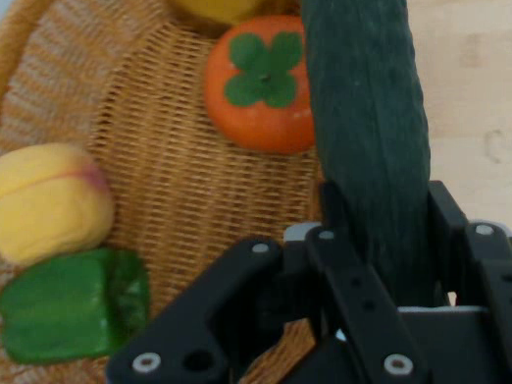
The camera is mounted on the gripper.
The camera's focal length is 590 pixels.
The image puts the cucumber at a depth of 18 cm.
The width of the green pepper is 6 cm.
